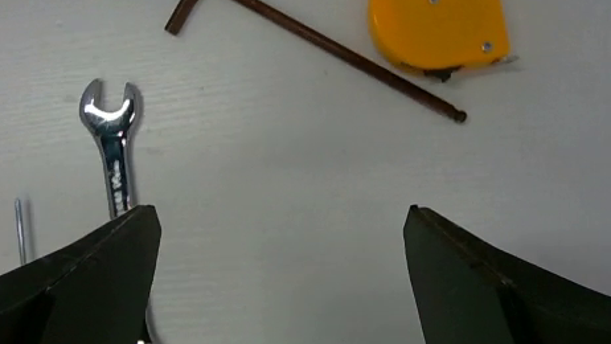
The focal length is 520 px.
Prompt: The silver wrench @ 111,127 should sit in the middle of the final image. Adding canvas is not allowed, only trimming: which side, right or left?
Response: Right

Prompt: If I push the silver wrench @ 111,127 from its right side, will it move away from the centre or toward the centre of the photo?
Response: Away from the centre

